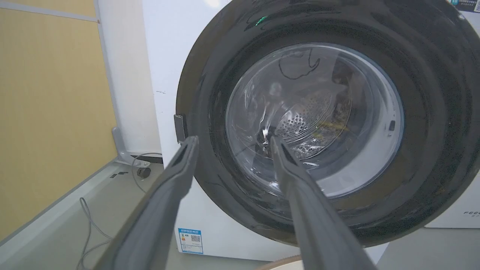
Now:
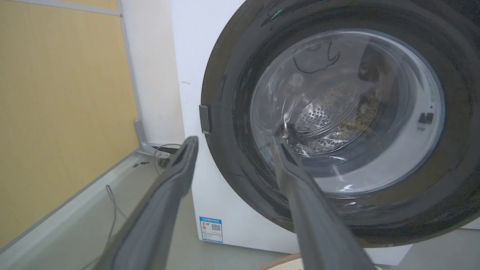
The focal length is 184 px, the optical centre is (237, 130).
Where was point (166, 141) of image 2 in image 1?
[145, 150]
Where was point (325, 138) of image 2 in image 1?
[304, 145]
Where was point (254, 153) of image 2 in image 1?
[231, 162]
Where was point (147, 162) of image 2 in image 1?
[126, 172]
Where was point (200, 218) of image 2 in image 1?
[179, 230]
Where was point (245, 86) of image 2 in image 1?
[221, 95]
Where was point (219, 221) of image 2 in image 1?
[199, 232]
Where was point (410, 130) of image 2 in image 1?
[378, 136]
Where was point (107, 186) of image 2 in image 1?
[81, 198]
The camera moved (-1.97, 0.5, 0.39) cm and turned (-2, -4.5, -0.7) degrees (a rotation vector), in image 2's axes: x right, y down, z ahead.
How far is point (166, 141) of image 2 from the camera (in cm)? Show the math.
Match in image 1: (145, 150)
Lens distortion: small
Corrected for the turn = (145, 150) rotated by (2, 4.5, 0.7) degrees = (162, 142)
Shift in x = 162 − 166 = -4 px, too small to triangulate
Depth by eye ≈ 111.2 cm
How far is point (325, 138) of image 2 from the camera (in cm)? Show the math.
Match in image 1: (304, 145)
Lens distortion: small
Corrected for the turn = (304, 145) rotated by (2, 4.5, 0.7) degrees = (321, 140)
Shift in x = 321 − 325 = -4 px, too small to triangulate
Depth by eye ≈ 42.4 cm
